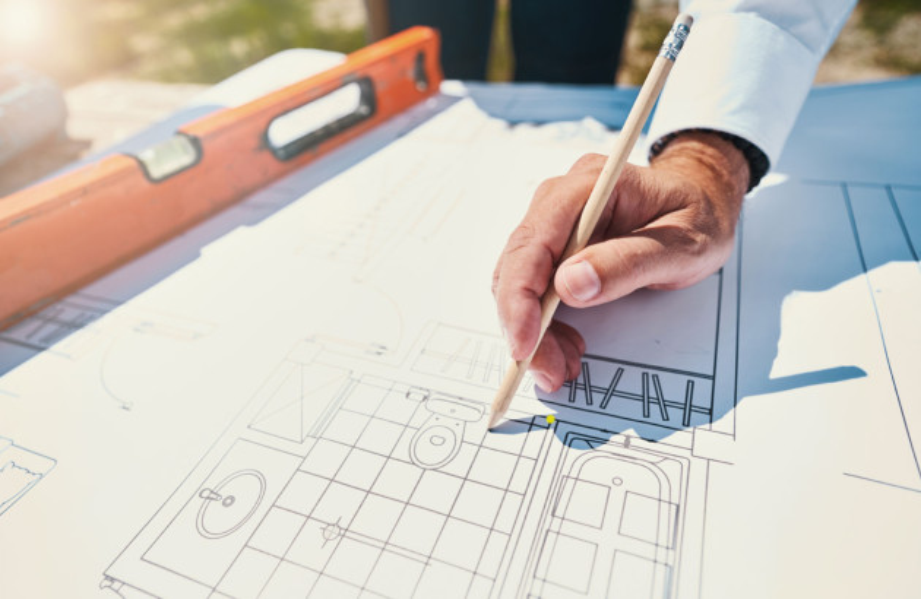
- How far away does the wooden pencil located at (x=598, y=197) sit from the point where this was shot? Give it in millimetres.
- 255 mm.
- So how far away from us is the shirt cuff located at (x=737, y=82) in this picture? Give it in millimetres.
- 339 mm.
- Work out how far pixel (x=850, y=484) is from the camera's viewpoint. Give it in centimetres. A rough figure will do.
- 23 cm.
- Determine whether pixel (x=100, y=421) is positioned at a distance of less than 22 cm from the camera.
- No.
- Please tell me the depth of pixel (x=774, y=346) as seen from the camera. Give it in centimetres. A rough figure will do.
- 28 cm.
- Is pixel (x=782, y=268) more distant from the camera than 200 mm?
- Yes.
